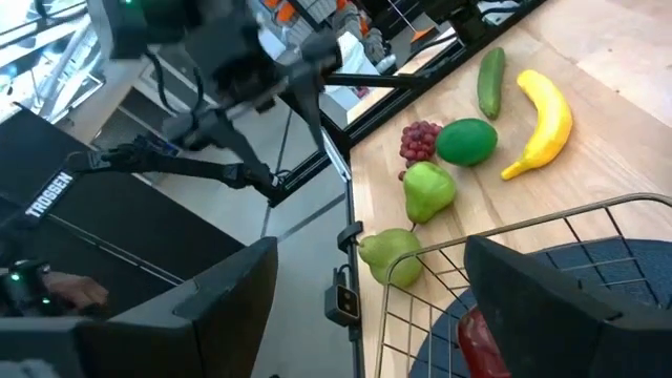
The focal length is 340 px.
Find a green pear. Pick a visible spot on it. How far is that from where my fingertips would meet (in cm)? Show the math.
Where the fingertips would meet: pixel (370, 249), depth ≈ 10.9 cm
Green pear: pixel (431, 189), depth ≈ 46.7 cm
Forward = object depth − fingertip depth = 46.7 − 10.9 = 35.8 cm
Right of the fingertips ≈ 11.8 cm
Down from the fingertips ≈ -2.1 cm
Distance = √(forward² + right² + down²) = √(35.8² + 11.8² + (-2.1)²) = 37.8 cm
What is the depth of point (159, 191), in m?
2.268
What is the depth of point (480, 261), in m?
0.095
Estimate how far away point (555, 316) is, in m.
0.067
